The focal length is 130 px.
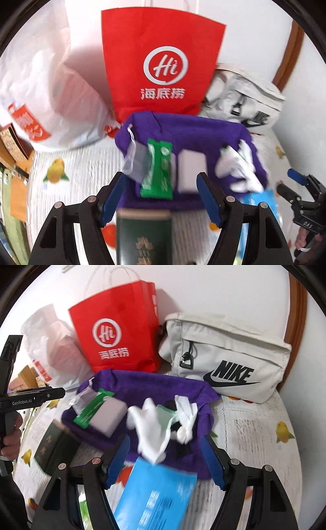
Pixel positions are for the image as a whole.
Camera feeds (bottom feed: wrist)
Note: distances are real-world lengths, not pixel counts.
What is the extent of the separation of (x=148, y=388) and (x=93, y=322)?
0.239 m

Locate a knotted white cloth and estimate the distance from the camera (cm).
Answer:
(186,419), 23.0 cm

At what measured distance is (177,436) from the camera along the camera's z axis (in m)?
0.214

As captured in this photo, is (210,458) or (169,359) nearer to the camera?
(210,458)

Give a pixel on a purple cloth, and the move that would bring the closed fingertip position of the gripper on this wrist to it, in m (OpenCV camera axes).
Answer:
[142, 385], offset (-0.064, -0.087, 0.204)

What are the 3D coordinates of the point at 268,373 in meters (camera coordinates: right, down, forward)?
(0.242, -0.070, 0.215)

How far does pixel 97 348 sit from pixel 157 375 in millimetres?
199

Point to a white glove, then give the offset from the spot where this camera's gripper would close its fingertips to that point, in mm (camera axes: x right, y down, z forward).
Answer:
(150,428), offset (-23, -1, 51)

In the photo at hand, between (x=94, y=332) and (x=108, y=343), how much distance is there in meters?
0.055

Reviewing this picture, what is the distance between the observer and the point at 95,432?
24.3cm

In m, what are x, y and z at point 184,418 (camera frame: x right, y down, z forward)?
(0.036, 0.027, 0.231)

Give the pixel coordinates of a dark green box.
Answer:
[55,446]

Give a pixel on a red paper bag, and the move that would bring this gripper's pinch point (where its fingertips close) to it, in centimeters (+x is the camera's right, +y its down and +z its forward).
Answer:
(116, 334), offset (-12.5, -21.0, 13.5)

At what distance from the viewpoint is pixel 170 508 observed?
0.367 ft

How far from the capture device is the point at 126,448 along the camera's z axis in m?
0.100

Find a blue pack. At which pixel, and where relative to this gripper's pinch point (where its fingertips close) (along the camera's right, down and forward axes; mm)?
[157,497], offset (-11, 78, -7)

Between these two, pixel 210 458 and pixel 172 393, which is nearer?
pixel 210 458

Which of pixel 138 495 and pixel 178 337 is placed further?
pixel 178 337

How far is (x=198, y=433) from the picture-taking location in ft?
0.709

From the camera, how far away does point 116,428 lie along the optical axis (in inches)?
9.96

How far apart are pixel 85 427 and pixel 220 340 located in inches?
13.73

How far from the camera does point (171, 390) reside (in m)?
0.311

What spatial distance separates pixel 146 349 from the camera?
0.973 ft
